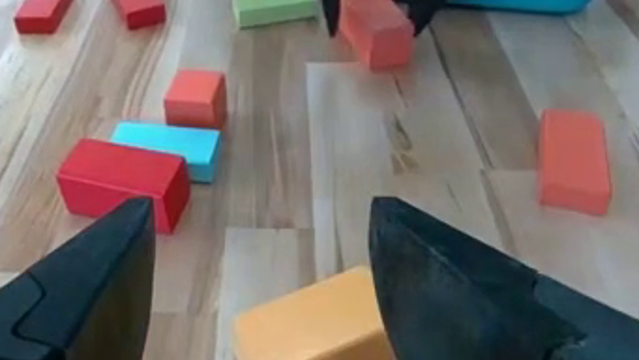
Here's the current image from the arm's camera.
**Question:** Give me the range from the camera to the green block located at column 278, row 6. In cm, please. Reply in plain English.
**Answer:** The green block located at column 278, row 6 appears at a camera distance of 43.7 cm.

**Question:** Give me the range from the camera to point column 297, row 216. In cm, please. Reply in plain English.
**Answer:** Point column 297, row 216 appears at a camera distance of 31.5 cm.

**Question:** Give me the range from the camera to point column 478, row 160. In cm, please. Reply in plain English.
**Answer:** Point column 478, row 160 appears at a camera distance of 34.9 cm.

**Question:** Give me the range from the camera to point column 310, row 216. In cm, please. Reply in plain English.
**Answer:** Point column 310, row 216 appears at a camera distance of 31.6 cm.

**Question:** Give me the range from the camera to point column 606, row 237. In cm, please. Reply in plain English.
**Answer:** Point column 606, row 237 appears at a camera distance of 31.5 cm.

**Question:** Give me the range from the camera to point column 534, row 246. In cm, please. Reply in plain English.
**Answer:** Point column 534, row 246 appears at a camera distance of 30.9 cm.

